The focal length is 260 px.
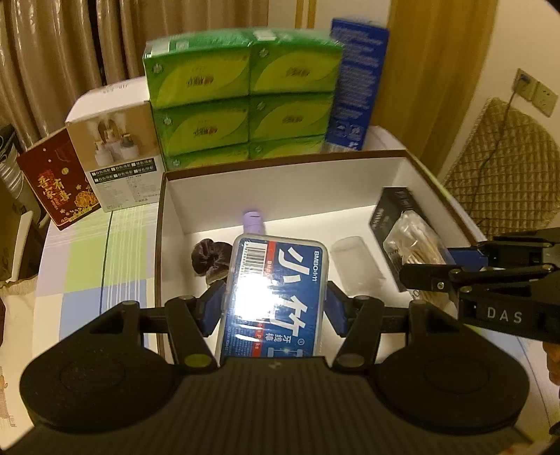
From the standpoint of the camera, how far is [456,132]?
0.781 metres

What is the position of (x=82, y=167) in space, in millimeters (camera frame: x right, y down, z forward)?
(-295, -85, 313)

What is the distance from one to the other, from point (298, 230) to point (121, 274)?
0.265 meters

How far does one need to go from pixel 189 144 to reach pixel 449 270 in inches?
13.69

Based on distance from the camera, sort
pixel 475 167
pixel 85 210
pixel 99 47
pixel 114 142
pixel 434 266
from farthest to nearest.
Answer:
pixel 99 47 → pixel 475 167 → pixel 85 210 → pixel 114 142 → pixel 434 266

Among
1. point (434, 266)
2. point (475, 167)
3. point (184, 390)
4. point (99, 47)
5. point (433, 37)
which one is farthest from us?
point (99, 47)

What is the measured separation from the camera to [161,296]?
195 mm

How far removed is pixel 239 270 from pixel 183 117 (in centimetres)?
26.5

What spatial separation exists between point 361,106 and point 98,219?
0.481 m

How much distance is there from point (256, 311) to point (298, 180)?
23.7cm

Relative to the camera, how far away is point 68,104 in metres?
0.881

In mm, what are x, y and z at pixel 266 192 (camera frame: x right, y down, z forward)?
(-11, -40, 342)

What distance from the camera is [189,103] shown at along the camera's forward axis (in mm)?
302

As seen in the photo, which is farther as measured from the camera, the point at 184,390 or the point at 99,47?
the point at 99,47

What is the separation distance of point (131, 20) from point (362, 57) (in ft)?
3.493

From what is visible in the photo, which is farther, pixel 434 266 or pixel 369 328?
pixel 434 266

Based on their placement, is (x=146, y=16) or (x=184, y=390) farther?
(x=146, y=16)

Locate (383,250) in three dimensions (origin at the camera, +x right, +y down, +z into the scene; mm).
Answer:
(158, 41, 357)

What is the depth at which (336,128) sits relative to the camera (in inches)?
16.98

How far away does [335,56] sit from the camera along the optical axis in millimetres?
303

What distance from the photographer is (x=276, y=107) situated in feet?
1.146

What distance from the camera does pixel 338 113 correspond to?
0.408 m

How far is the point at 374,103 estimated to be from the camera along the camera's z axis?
37.4 cm
